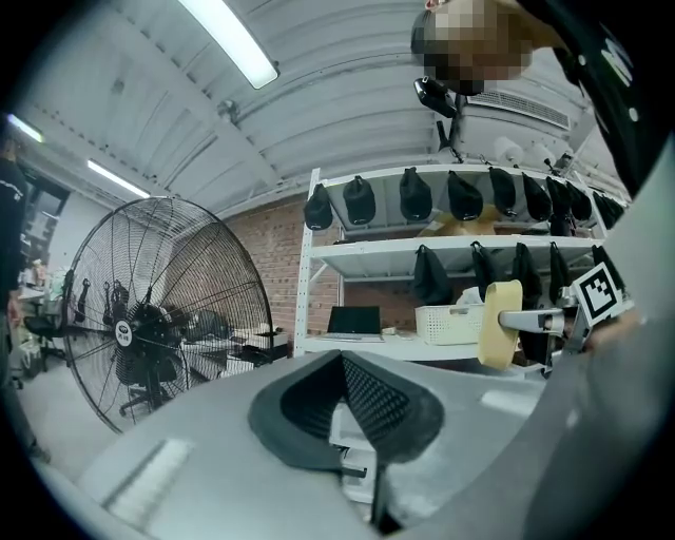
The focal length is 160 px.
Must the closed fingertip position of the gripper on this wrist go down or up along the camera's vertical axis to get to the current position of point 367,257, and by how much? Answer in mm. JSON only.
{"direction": "up", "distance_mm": 112}

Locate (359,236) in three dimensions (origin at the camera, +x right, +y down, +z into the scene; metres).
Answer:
(0.168, -0.292, 1.345)

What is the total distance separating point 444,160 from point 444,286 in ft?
2.980

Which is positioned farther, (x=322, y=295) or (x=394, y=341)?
(x=322, y=295)

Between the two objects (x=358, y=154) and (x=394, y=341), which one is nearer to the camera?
(x=394, y=341)

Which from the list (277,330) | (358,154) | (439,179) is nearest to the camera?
(439,179)

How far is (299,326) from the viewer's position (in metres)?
0.664

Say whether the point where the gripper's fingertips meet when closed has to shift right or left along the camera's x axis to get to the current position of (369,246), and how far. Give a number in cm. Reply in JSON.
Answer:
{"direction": "right", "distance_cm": 11.8}

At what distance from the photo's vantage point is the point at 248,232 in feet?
6.177

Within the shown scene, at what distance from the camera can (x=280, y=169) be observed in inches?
70.77

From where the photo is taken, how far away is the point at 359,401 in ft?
0.270

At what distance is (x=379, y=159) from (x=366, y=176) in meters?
0.891

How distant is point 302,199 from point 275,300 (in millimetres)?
1154

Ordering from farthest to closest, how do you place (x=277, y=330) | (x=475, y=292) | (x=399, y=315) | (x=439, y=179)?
(x=277, y=330) > (x=399, y=315) > (x=439, y=179) > (x=475, y=292)

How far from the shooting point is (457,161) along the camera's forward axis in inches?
27.22

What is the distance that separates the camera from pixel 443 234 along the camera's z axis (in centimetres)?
76.1

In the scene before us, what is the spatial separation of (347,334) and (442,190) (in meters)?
0.951

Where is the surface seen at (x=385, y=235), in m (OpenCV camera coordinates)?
(0.382, -0.291, 1.279)

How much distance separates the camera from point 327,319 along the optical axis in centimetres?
129.6

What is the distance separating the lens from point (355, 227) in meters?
1.309

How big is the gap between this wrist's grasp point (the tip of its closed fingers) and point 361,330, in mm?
763

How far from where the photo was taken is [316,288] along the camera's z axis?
4.572 ft

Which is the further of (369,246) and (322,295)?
(322,295)

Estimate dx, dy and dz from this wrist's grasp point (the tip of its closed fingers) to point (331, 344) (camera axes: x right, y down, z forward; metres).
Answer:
(-0.040, 0.243, 0.493)

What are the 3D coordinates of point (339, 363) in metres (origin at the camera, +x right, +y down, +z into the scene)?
(0.000, 0.062, 0.098)

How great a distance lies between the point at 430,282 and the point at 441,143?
0.995 m

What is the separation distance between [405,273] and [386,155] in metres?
1.435
